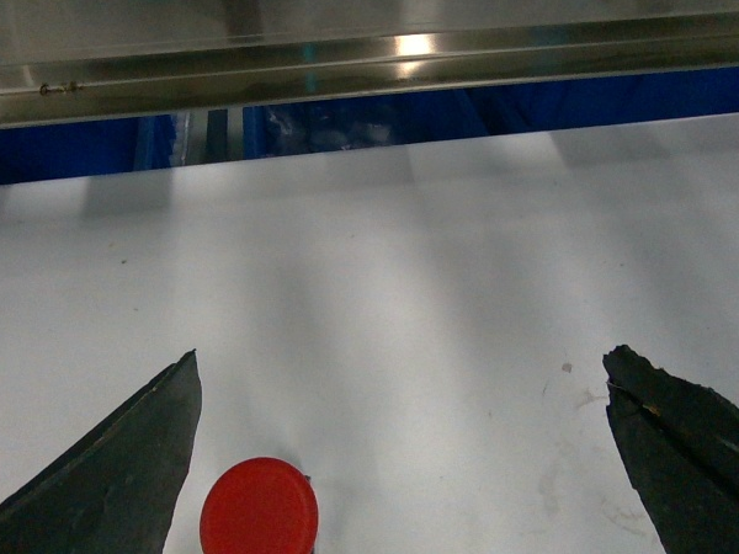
Question: Self-check: in my camera frame, up or down to aim at the red button?
Answer: down

Question: How far does the TCP still need to travel forward to reach the level of the red button in meters?
Answer: about 0.021 metres

Question: In this picture, the red button is left of the gripper or right?
Answer: left

